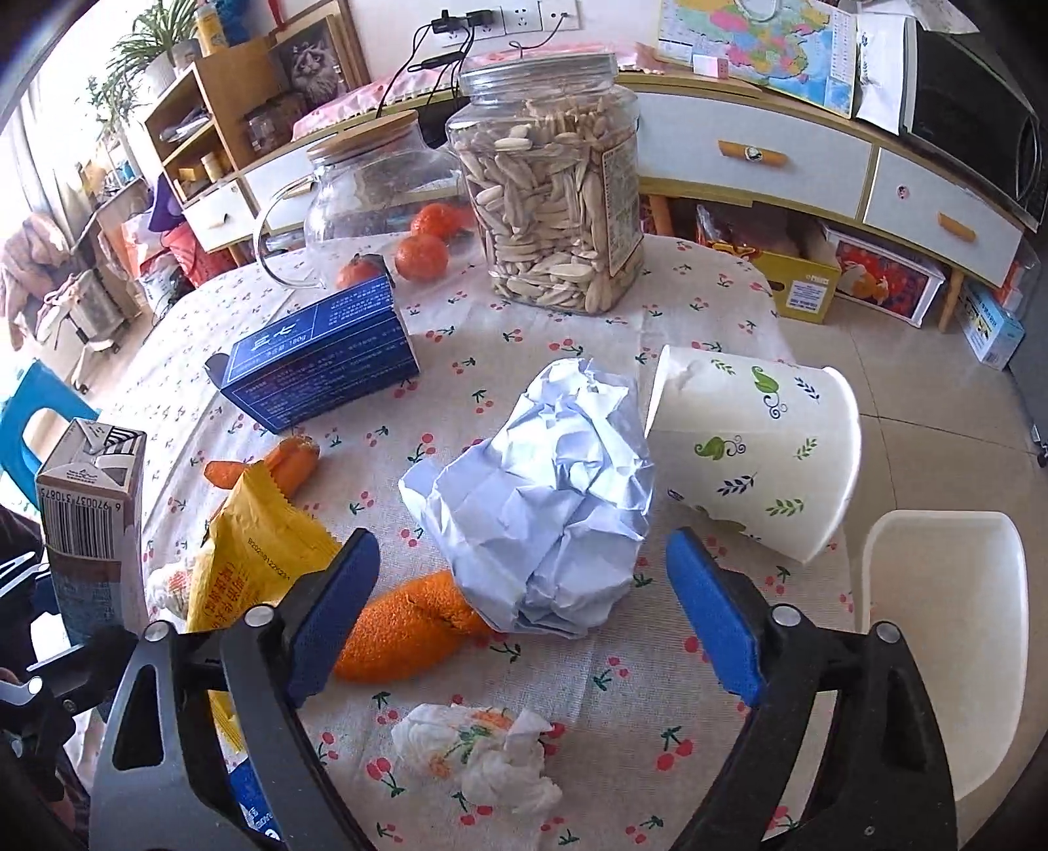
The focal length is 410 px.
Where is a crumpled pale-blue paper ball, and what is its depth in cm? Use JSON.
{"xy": [551, 498], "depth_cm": 12.8}
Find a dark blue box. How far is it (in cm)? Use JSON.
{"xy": [321, 357], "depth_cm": 18.5}
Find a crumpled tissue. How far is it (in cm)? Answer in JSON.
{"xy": [479, 753], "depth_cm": 9.3}
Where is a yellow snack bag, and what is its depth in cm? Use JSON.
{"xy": [256, 557], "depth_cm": 14.0}
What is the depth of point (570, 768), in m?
0.104
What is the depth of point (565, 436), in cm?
11.8
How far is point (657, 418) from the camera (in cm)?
12.9
